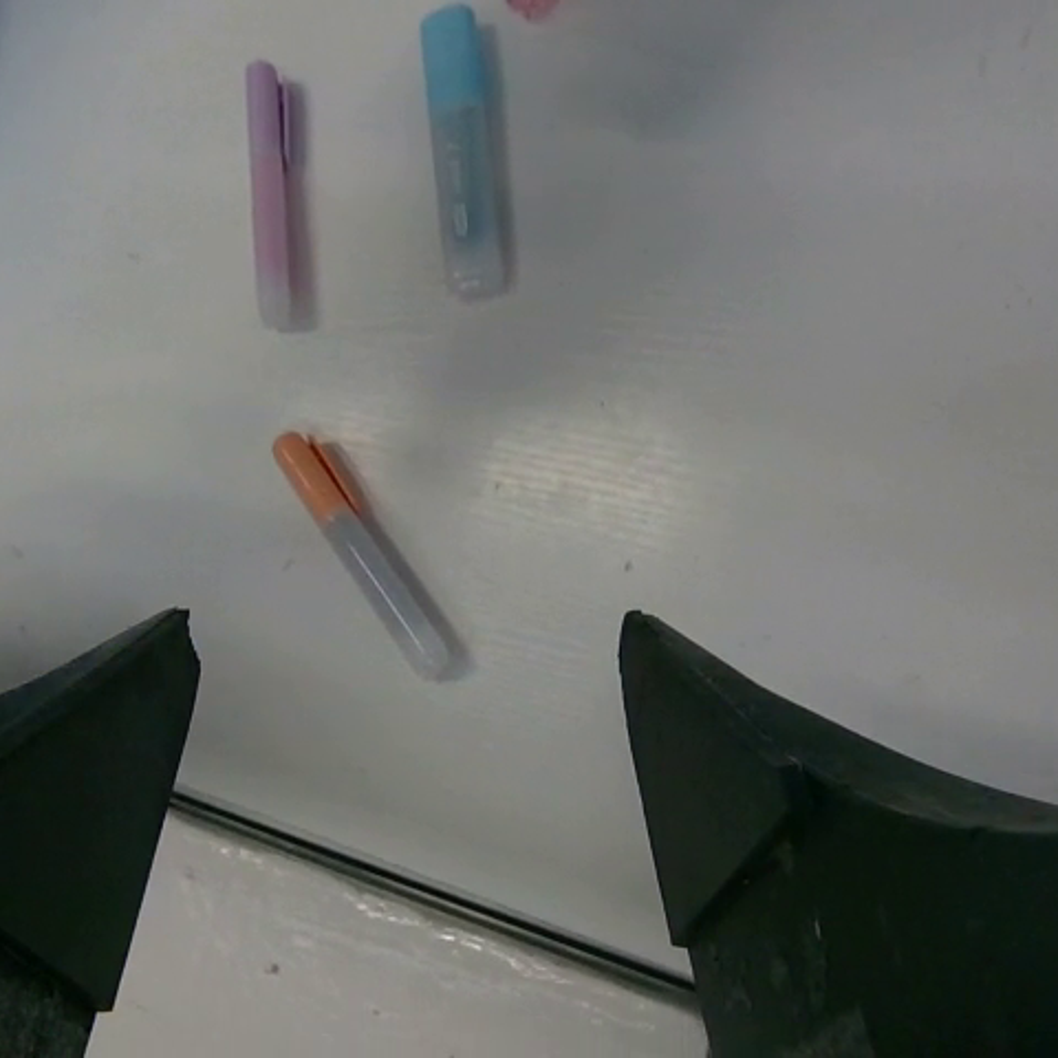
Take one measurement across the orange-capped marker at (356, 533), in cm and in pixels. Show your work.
Physical size ≈ 11.8 cm
Endpoints: (290, 432), (448, 674)
Size in pixels = √((448 - 290)² + (674 - 432)²) = 289 px
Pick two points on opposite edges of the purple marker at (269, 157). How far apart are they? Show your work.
Physical size ≈ 11.7 cm
Endpoints: (267, 64), (273, 326)
Size in pixels = √((273 - 267)² + (326 - 64)²) = 262 px
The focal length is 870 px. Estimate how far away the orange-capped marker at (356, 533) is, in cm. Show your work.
Distance from the camera = focal length × physical size / size in pixels = 870 × 11.8 / 289 = 35.5 cm
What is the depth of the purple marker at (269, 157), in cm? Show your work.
Distance from the camera = focal length × physical size / size in pixels = 870 × 11.7 / 262 = 38.9 cm
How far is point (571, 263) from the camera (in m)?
0.334
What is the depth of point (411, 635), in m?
0.343
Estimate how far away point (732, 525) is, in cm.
30.4
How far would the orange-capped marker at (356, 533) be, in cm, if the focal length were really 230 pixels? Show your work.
Distance from the camera = focal length × physical size / size in pixels = 230 × 11.8 / 289 = 9.4 cm
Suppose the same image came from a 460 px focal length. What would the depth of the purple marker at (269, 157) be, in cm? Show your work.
Distance from the camera = focal length × physical size / size in pixels = 460 × 11.7 / 262 = 20.5 cm
